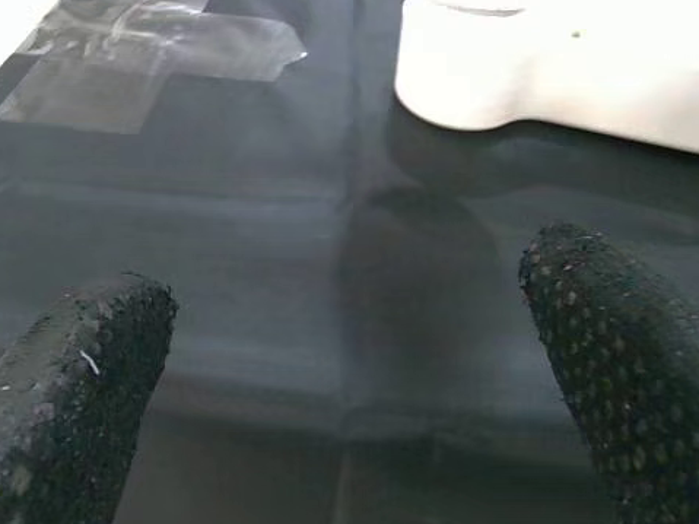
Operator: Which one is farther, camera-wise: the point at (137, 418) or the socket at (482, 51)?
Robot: The socket at (482, 51).
